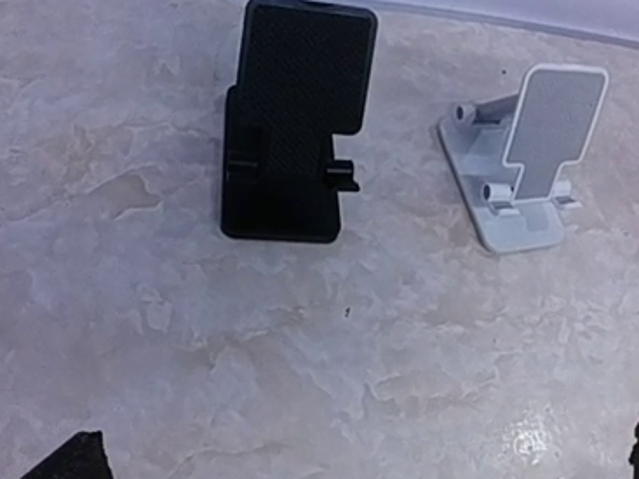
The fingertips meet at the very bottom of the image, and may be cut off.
to reach the white stand @ (530, 155) do the jaws go right?
(A) No
(B) Yes
B
to reach the black folding stand @ (295, 121) do the jaws go right?
(A) No
(B) Yes
A
What's the depth of the black folding stand @ (295, 121) in this frame?
(A) 0.48m
(B) 0.32m
B
Along the line the hand is pointing, how far ahead of the fingertips does the white stand @ (530, 155) lie?
(A) 0.27m
(B) 0.58m
A
